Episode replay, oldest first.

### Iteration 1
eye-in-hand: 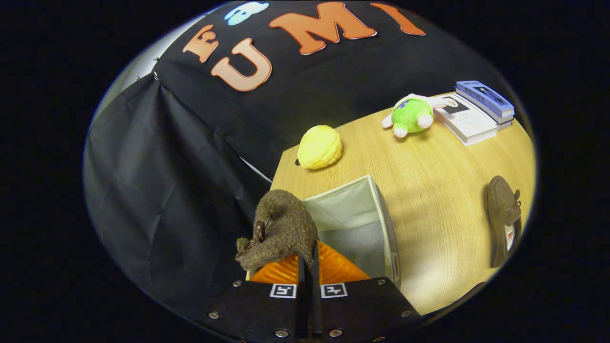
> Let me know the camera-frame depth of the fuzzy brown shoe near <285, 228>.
0.131 m.
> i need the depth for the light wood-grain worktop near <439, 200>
0.238 m.
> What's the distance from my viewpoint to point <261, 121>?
0.714 m.
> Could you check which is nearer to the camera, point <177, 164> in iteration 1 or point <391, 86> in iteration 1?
Point <391, 86> in iteration 1.
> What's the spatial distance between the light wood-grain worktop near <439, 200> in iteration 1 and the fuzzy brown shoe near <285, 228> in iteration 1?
0.309 m.

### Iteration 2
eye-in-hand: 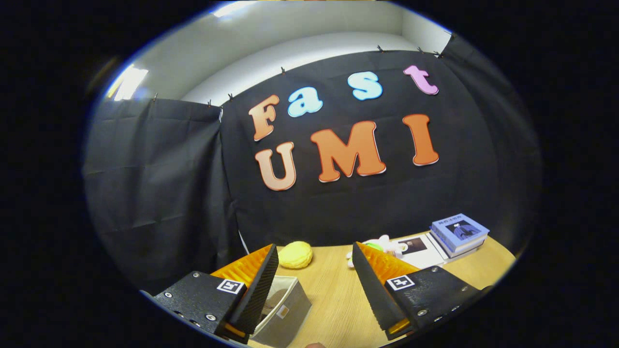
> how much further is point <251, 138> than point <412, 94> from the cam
0.365 m.
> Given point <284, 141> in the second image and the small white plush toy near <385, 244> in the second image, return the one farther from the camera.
Point <284, 141> in the second image.
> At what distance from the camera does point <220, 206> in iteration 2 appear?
0.901 m.
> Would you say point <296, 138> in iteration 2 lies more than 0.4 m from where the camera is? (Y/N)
Y.
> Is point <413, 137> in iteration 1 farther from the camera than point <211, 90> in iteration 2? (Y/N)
N.
